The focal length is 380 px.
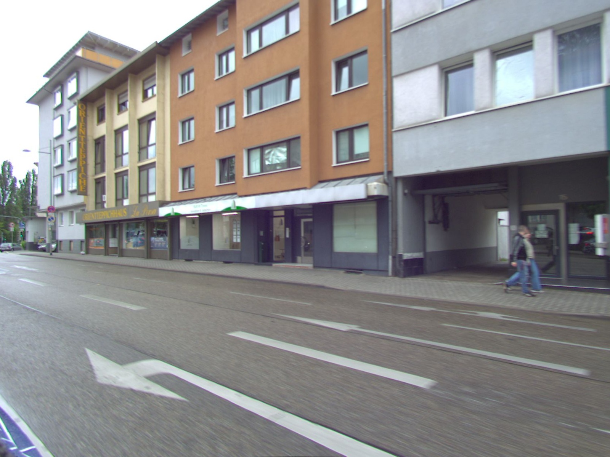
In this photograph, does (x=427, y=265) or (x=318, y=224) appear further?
(x=318, y=224)

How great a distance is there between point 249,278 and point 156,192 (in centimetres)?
1317

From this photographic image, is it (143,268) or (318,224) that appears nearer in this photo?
(318,224)

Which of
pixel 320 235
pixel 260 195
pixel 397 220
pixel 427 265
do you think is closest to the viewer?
pixel 397 220

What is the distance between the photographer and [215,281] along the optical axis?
13942 mm

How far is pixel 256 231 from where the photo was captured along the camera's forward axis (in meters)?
18.1

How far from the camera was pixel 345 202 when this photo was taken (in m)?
14.7

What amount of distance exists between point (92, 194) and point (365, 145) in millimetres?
26083

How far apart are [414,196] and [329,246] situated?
12.3ft

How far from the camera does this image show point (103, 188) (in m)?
30.3

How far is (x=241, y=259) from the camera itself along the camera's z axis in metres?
18.6

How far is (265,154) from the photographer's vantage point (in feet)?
56.4

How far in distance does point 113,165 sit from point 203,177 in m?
12.2

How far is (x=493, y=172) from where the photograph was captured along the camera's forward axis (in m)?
12.9

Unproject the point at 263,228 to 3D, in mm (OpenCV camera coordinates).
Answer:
(-2012, 3, 18469)

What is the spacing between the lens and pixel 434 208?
15.1 m

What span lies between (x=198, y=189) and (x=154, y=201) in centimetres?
353

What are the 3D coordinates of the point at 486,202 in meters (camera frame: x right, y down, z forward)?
(9.62, -1.38, 20.40)

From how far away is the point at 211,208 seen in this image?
1865cm

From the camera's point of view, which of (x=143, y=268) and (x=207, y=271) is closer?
(x=207, y=271)

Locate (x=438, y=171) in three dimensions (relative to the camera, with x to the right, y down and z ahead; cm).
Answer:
(426, -178, 1225)

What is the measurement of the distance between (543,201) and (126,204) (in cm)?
2598

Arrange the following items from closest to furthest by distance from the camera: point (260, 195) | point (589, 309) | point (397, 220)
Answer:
point (589, 309), point (397, 220), point (260, 195)
